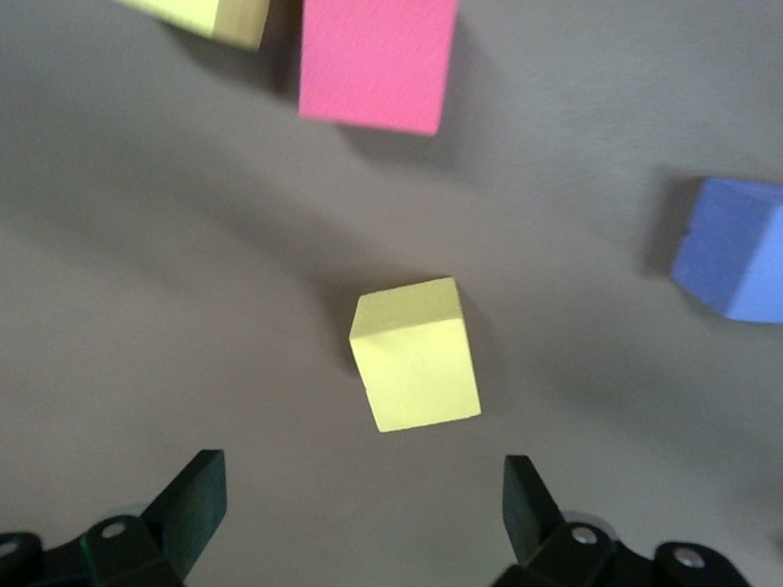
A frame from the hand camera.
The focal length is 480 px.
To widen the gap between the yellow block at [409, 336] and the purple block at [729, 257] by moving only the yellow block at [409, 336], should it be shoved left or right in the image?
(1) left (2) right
(1)
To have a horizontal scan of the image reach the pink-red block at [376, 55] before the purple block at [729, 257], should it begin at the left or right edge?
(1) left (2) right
(1)
